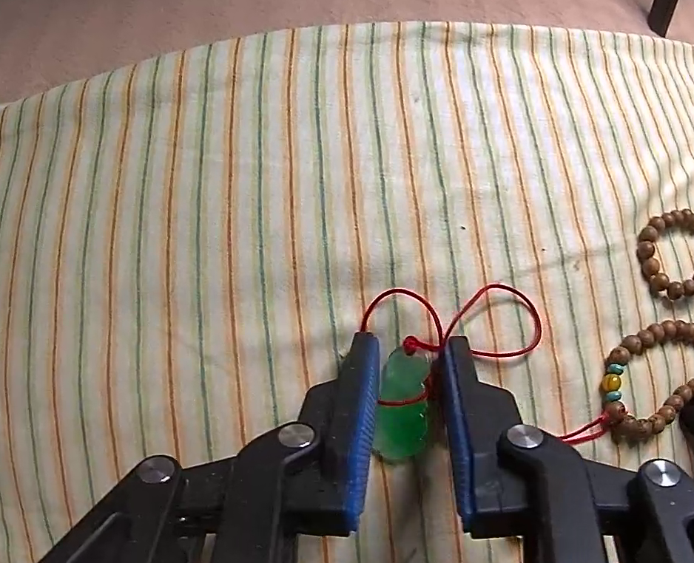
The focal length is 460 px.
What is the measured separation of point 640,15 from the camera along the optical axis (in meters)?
0.183

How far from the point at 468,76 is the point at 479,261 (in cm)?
7.0

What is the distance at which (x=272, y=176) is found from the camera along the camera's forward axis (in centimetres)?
13.2

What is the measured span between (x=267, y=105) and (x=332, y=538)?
13.0 cm

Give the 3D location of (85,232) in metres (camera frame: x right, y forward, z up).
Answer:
(-0.080, 0.122, 0.013)

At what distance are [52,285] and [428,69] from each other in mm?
144

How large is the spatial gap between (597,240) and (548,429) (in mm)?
65

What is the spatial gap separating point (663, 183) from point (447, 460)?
134 mm

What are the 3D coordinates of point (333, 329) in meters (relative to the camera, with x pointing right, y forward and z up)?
(-0.004, 0.123, -0.013)

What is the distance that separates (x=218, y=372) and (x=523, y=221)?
4.01 inches

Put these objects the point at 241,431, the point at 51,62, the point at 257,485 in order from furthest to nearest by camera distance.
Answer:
the point at 51,62
the point at 241,431
the point at 257,485

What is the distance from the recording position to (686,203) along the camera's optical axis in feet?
0.477

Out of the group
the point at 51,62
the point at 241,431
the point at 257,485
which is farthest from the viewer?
the point at 51,62

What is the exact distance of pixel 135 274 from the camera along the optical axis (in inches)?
4.76

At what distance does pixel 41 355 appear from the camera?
111 mm

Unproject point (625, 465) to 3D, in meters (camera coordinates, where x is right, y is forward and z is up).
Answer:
(0.086, 0.118, -0.063)

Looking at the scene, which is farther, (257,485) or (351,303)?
(351,303)

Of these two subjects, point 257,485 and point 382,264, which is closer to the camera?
point 257,485

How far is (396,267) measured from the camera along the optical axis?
5.08 inches

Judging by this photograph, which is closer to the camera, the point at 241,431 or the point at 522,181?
the point at 241,431

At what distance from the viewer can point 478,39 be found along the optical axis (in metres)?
0.152

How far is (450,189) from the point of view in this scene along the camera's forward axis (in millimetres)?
137

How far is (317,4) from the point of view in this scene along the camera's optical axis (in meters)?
0.155
